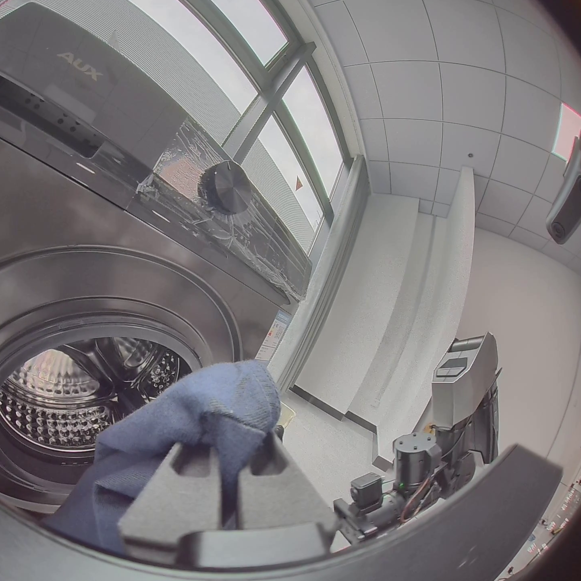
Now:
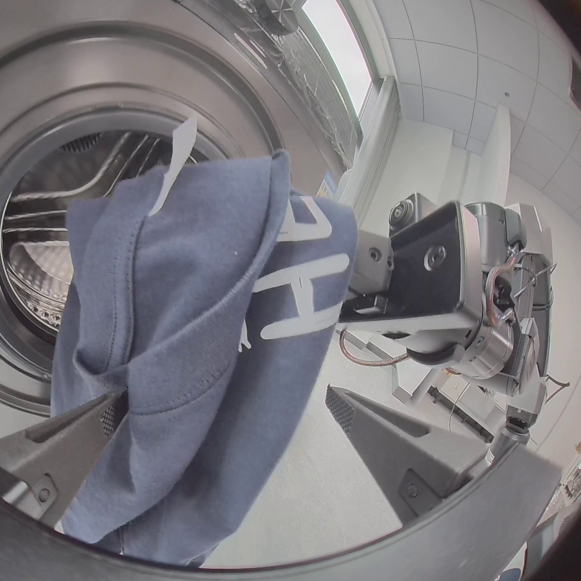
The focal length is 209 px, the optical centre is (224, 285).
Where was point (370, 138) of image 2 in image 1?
[341, 216]
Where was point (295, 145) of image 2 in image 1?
[243, 306]
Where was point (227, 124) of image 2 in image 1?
[177, 310]
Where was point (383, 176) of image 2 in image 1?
[353, 251]
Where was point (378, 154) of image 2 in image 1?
[348, 232]
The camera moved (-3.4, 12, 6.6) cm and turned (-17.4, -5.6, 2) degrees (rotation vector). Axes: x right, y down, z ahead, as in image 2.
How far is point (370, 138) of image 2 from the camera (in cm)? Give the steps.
Match in image 1: (341, 216)
Lens distortion: too large to triangulate
Depth ≈ 145.7 cm
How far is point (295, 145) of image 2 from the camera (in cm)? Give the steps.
Match in image 1: (243, 306)
Lens distortion: too large to triangulate
Depth ≈ 23.3 cm
